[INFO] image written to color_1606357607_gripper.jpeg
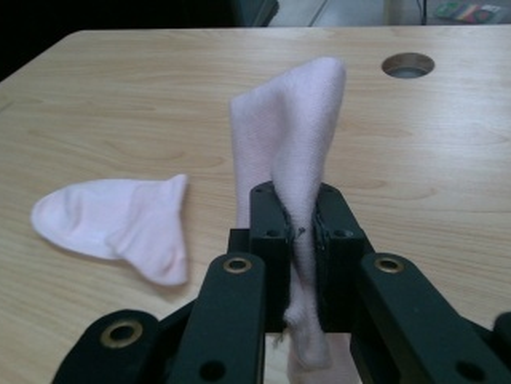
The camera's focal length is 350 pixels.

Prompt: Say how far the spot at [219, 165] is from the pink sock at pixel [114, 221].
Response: 9.6 cm

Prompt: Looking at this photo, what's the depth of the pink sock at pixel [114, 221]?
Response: 27.5 cm

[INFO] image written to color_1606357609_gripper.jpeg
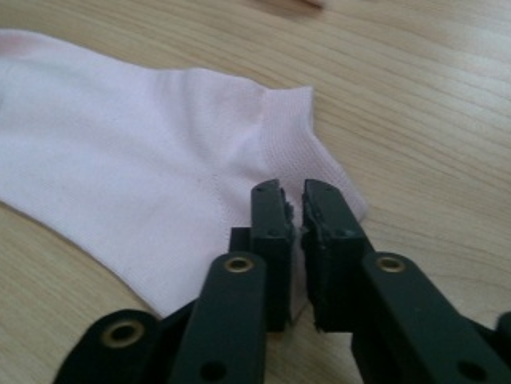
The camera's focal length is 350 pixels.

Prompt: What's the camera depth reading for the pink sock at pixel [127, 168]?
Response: 11.5 cm

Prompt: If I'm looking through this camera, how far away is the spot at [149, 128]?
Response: 12.5 cm

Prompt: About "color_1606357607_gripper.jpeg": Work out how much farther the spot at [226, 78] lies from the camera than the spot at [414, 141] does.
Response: 12.4 cm

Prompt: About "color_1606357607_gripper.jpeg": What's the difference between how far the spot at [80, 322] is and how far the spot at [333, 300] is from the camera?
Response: 14.8 cm

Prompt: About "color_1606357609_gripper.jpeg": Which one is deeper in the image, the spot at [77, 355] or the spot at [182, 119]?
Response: the spot at [182, 119]

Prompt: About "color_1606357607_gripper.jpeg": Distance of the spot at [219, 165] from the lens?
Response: 29.9 cm

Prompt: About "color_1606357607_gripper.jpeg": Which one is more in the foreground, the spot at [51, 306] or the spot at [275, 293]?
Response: the spot at [275, 293]

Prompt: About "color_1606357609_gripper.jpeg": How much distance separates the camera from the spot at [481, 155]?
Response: 12.2 cm

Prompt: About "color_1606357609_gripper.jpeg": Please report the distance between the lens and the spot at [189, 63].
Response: 15.7 cm

